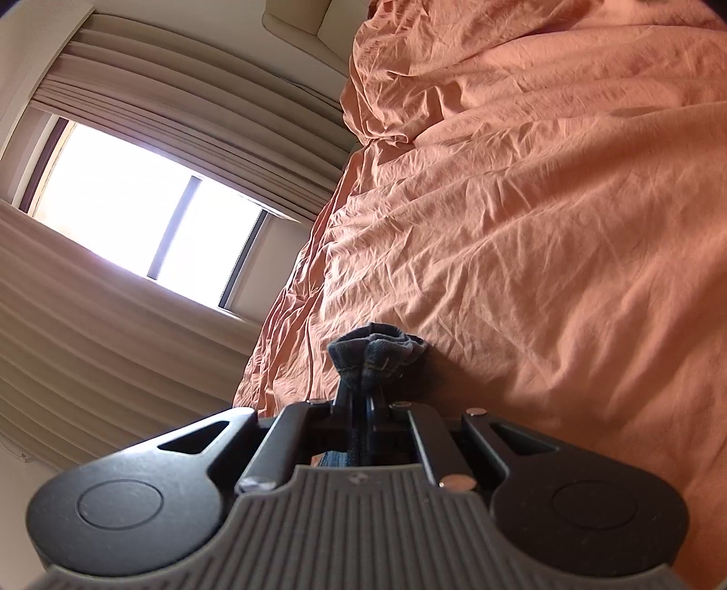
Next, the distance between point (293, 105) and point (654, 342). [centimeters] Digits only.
171.8
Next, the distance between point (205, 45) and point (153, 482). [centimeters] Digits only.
207.2
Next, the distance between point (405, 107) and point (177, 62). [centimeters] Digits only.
162.3
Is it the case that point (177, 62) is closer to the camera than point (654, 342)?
Nope
